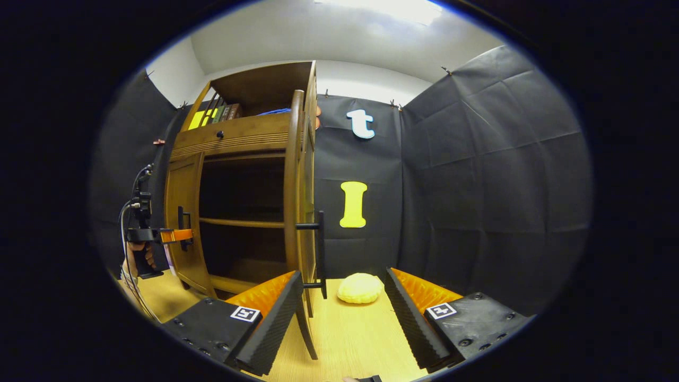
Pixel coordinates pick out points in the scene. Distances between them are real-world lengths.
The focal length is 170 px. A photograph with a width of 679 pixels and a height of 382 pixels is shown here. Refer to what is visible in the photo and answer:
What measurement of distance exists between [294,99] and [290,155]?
0.297 feet

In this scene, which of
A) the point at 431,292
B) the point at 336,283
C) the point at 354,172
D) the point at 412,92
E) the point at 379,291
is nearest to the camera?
the point at 431,292

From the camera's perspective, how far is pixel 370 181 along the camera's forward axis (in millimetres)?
1074

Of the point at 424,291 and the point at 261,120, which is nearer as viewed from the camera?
the point at 424,291

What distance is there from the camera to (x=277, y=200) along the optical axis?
0.778 metres

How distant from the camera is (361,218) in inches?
41.18

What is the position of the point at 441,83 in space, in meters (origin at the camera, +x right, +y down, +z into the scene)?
(0.593, -0.744, 0.656)

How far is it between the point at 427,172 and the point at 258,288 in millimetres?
981

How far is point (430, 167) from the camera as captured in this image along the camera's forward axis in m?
0.847

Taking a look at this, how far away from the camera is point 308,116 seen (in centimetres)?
51.4

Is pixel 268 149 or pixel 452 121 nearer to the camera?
pixel 268 149

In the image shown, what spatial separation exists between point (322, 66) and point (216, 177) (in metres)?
1.686

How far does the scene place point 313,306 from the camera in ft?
1.679

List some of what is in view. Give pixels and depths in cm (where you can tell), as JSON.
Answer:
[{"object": "wooden floor", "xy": [360, 339]}, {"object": "pale yellow round cushion", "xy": [359, 288], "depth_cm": 53.5}]

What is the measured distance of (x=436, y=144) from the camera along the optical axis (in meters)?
0.788

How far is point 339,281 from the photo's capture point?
30.12 inches

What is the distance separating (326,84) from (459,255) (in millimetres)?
1701

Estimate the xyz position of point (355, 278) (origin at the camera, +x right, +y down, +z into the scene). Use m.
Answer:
(0.059, 0.366, 0.588)
